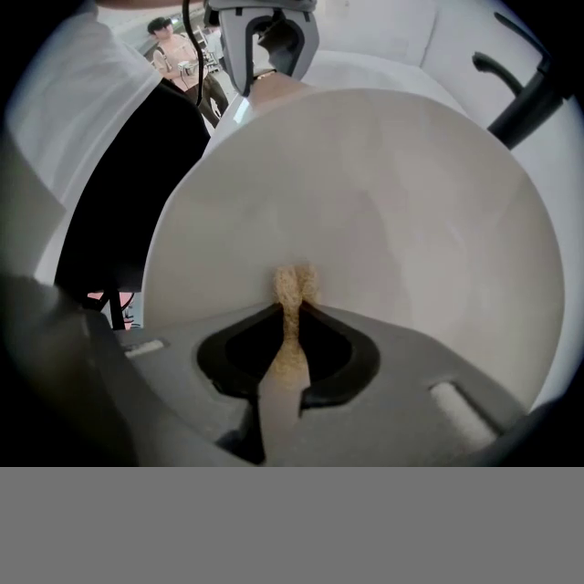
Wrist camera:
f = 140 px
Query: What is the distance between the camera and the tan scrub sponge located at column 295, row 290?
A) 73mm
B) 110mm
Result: B
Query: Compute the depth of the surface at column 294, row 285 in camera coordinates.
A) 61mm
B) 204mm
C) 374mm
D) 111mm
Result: D
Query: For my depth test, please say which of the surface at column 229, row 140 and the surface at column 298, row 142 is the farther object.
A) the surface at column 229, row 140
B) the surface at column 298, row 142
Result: B
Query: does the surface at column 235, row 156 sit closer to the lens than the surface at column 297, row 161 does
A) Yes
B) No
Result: A
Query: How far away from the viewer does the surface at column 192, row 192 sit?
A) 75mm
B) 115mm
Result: A
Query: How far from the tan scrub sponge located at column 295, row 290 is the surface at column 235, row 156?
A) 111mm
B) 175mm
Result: A
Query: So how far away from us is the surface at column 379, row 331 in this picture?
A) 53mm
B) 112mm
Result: A
